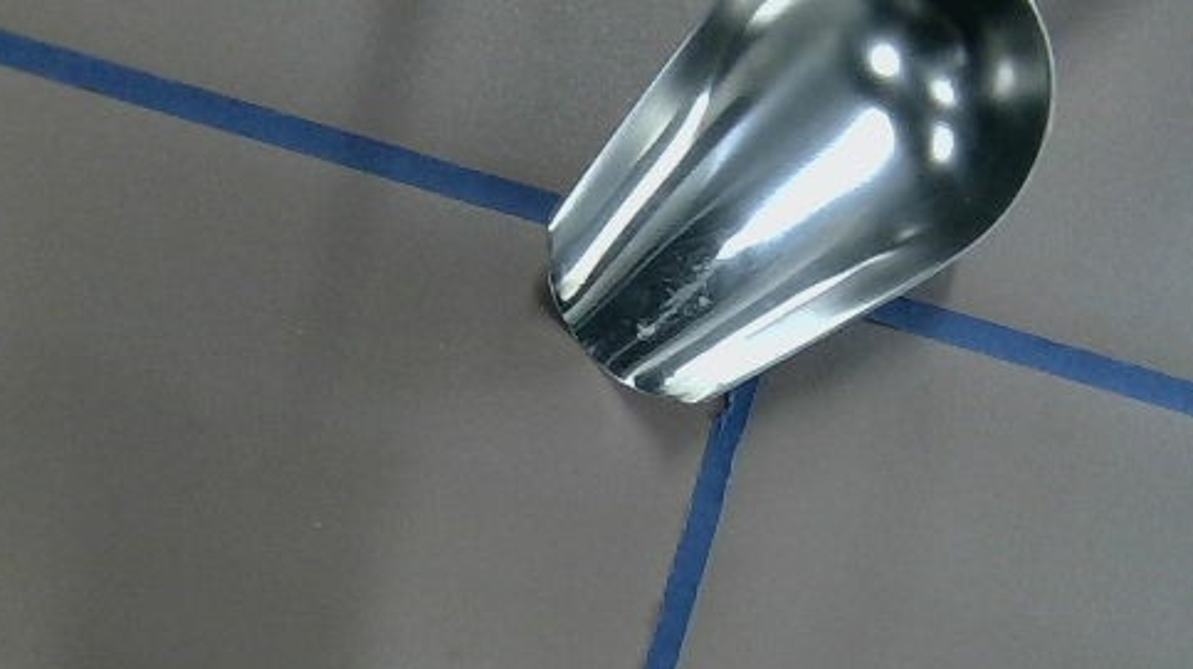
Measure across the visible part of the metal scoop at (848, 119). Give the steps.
Actual span ≈ 9.6 cm
Edges: (712, 8), (983, 230)
Span in the image = √((983 − 712)² + (230 − 8)²) = 350 px
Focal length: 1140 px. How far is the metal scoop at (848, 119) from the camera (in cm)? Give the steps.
Distance = focal length × actual span ÷ span in the image = 1140 × 9.6 ÷ 350 = 31.3 cm
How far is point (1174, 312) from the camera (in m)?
0.35
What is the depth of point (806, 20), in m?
0.32
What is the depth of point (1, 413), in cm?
33.8
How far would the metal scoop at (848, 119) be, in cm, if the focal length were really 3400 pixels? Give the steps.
Distance = focal length × actual span ÷ span in the image = 3400 × 9.6 ÷ 350 = 93.3 cm
